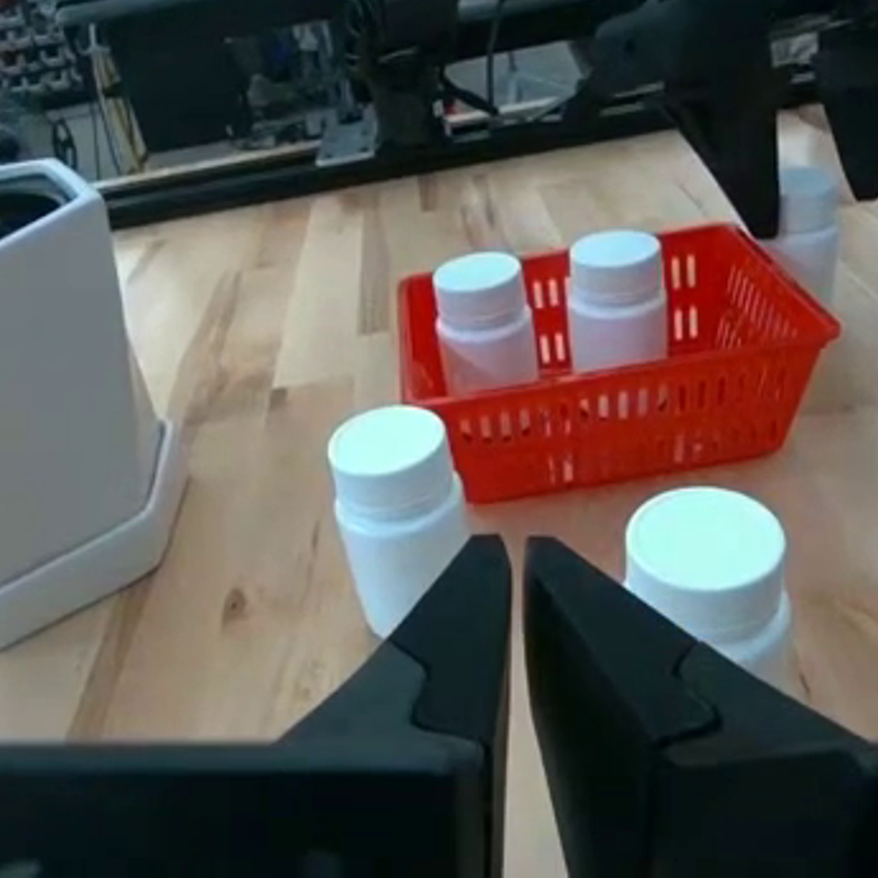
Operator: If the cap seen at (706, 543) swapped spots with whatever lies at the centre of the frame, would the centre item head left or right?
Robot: right
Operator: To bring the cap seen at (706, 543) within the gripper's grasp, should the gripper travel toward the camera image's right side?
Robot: yes
